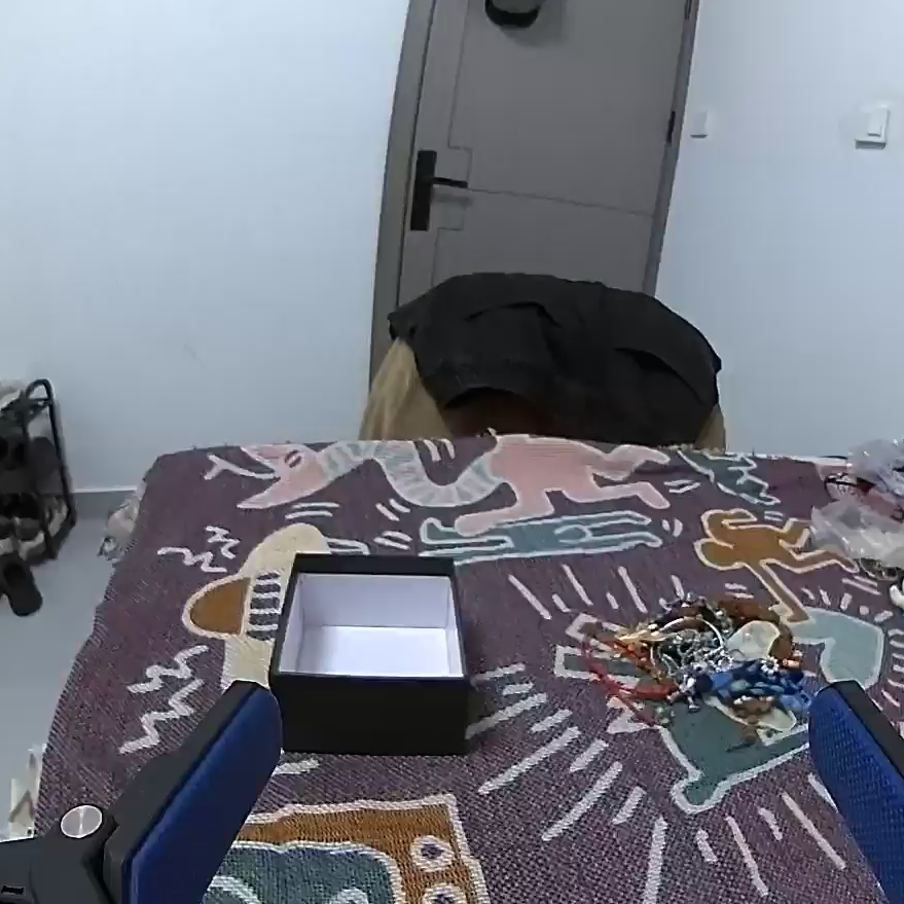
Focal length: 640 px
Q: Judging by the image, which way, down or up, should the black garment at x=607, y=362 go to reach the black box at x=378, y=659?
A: down
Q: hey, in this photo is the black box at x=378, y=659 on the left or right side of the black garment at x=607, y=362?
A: left
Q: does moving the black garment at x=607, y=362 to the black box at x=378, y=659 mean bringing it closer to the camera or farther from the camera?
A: closer
